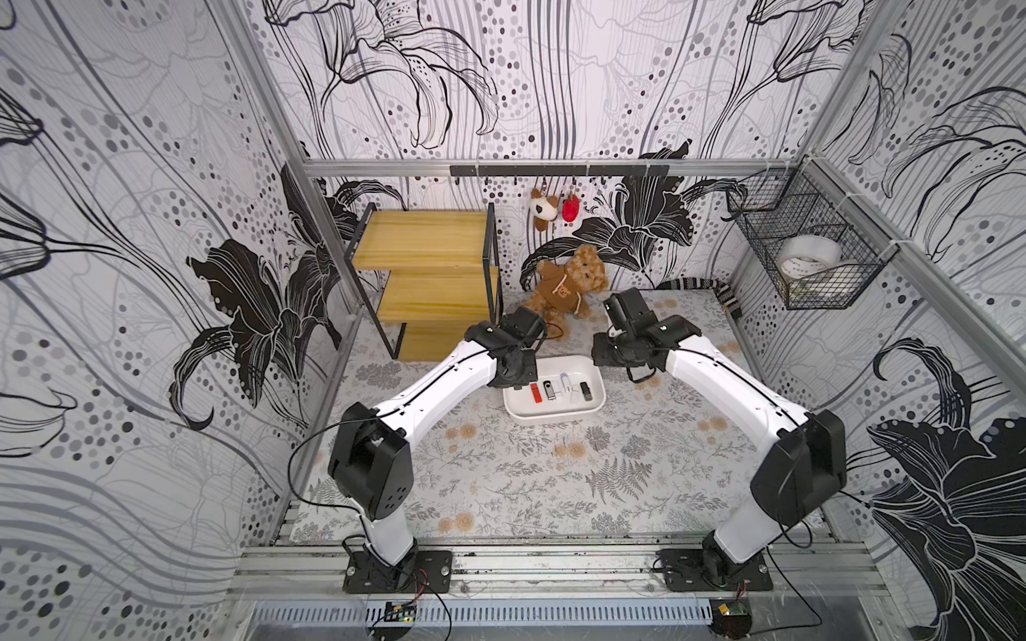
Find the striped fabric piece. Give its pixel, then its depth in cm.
(724, 290), 123.1 cm
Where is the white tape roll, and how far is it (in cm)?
(805, 254), 73.5 cm
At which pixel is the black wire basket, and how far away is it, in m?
(820, 247), 0.739 m
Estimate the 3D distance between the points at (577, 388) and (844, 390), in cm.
57.5
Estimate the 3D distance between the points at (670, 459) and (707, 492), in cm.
9.5
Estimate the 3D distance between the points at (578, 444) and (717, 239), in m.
0.72
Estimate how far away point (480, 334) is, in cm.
60.6
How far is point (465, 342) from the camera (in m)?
0.58
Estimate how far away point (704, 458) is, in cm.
89.6
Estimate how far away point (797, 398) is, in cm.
97.7
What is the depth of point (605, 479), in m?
0.87
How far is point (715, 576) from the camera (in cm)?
66.7
